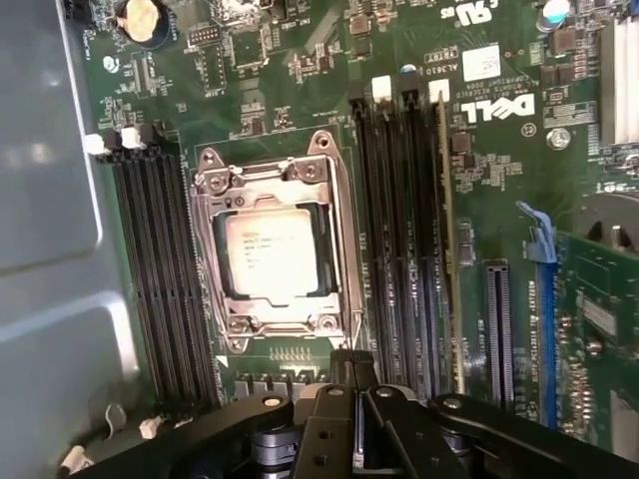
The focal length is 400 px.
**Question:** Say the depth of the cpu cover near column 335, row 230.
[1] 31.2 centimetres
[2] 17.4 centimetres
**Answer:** [2] 17.4 centimetres

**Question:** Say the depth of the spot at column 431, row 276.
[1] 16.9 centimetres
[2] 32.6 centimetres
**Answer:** [1] 16.9 centimetres

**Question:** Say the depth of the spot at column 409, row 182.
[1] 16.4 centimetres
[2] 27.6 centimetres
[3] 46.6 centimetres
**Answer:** [1] 16.4 centimetres

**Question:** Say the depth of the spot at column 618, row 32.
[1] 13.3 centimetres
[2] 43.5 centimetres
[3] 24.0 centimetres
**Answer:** [1] 13.3 centimetres

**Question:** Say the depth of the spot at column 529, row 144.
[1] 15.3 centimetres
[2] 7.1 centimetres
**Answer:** [1] 15.3 centimetres

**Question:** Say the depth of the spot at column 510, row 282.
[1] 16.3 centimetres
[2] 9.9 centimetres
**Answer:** [1] 16.3 centimetres

